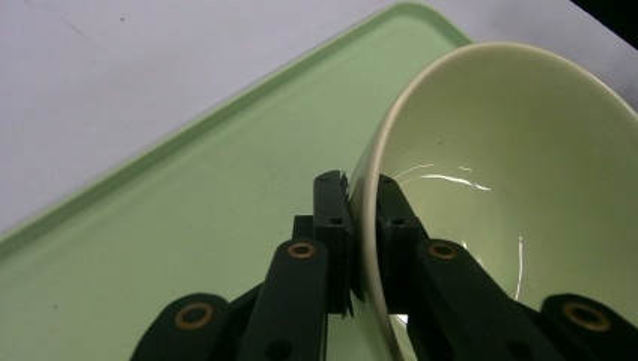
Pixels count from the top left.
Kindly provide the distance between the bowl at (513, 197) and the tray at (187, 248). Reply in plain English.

approx 158 mm

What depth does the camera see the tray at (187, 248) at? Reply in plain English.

Around 165 mm.

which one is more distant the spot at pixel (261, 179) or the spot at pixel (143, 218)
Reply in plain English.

The spot at pixel (261, 179) is further away.

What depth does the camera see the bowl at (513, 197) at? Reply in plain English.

It's about 146 mm away.

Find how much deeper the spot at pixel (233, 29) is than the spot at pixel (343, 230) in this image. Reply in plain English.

My estimate is 156 mm.

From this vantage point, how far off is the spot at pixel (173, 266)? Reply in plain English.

The camera is 160 mm from the spot at pixel (173, 266).

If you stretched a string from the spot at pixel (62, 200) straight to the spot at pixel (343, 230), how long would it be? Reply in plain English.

~145 mm

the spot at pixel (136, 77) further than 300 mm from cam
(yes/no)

No

